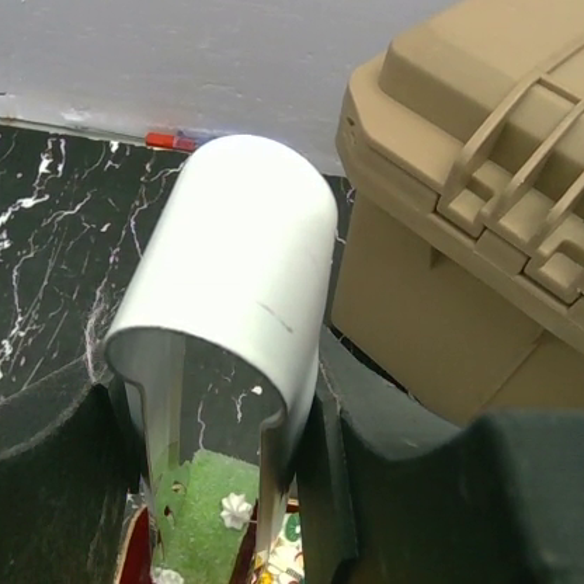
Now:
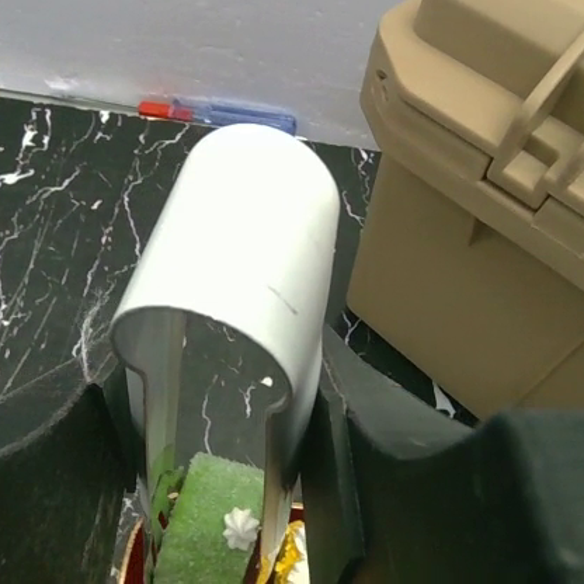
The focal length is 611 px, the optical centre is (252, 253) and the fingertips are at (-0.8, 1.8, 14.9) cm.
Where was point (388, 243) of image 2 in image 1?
[363, 267]
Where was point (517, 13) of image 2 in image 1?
[458, 75]
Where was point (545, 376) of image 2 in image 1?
[501, 385]
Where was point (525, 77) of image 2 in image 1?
[466, 127]
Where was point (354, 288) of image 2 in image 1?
[337, 307]
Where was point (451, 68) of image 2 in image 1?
[407, 117]
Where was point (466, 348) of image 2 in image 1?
[434, 361]
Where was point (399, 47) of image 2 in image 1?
[364, 99]
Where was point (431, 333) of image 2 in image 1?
[404, 347]
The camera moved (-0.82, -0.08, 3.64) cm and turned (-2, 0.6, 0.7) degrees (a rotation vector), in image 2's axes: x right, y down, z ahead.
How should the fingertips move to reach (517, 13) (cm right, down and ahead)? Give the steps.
In image 1: (458, 75)
Lens distortion: small
Corrected for the turn = (458, 75) rotated by (2, -0.6, -0.7) degrees = (451, 50)
Shift in x = 451 - 517 = -66 px
Pixels from centre = 451 - 252 = 199 px
Depth = (focal length * move right - pixels from centre * move ahead) / shift = (611 * (-0.82) - 199 * 3.64) / (-66) = (-501.02 - 724.36) / (-66) = -1225.38 / (-66) = 18.6 cm
Right of the camera = (x - centre x) * depth / focal length = (517 - 252) * 18.6 / 611 = 8.1 cm
Down from the camera = (y - centre y) * depth / focal length = (13 - 253) * 18.6 / 611 = -7.3 cm
From the fingertips = (right, down, depth) - fingertips = (8.1, -7.3, 18.6) - (-0.8, 1.8, 14.9) = (8.9, -9.1, 3.7) cm
If I closed now, would that point be between the fingertips? no
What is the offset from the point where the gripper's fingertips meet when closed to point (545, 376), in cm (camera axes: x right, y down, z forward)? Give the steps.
In image 1: (501, 385)
Lens distortion: small
Corrected for the turn = (501, 385) rotated by (2, -0.6, -0.7) degrees = (493, 359)
Shift in x = 493 - 545 = -52 px
Pixels from centre = 493 - 252 = 241 px
Depth = (focal length * move right - pixels from centre * move ahead) / shift = (611 * (-0.82) - 241 * 3.64) / (-52) = (-501.02 - 877.24) / (-52) = -1378.26 / (-52) = 26.5 cm
Right of the camera = (x - centre x) * depth / focal length = (545 - 252) * 26.5 / 611 = 12.7 cm
Down from the camera = (y - centre y) * depth / focal length = (376 - 253) * 26.5 / 611 = 5.3 cm
From the fingertips = (right, down, depth) - fingertips = (12.7, 5.3, 26.5) - (-0.8, 1.8, 14.9) = (13.5, 3.5, 11.6) cm
If I closed now, would that point be between the fingertips? no
